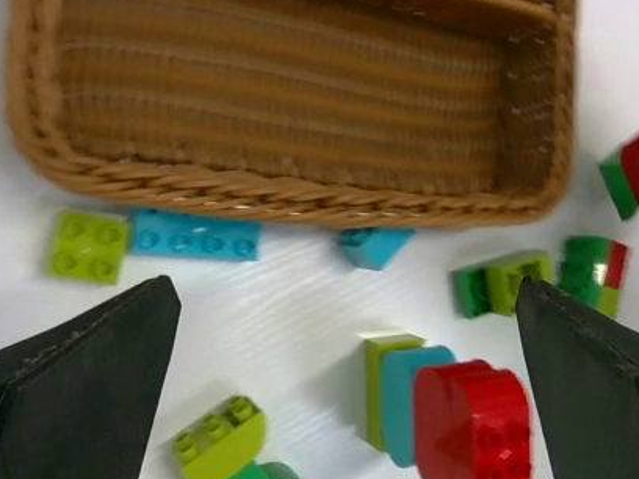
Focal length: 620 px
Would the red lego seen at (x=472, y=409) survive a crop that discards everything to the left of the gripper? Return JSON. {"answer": "yes"}
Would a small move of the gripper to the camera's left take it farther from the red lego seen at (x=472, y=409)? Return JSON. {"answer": "yes"}
